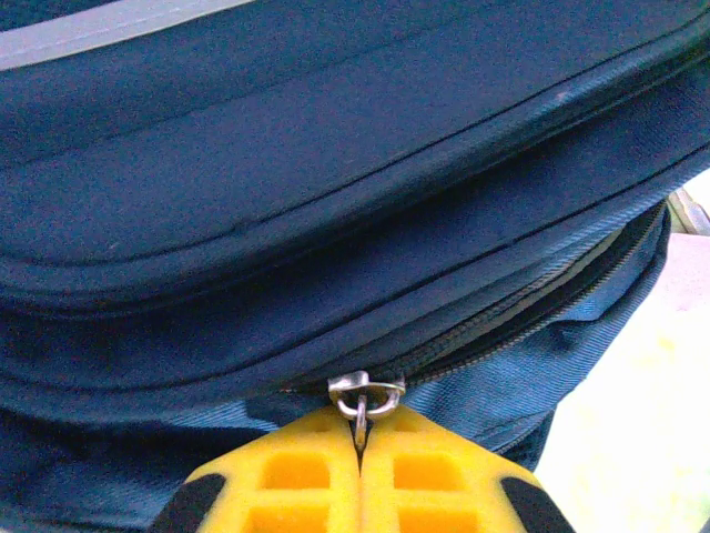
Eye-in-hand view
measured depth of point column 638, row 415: 0.318 m
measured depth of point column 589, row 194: 0.085 m
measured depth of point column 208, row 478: 0.062 m
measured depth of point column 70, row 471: 0.092 m
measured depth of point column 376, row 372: 0.082 m
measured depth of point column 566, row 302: 0.097 m
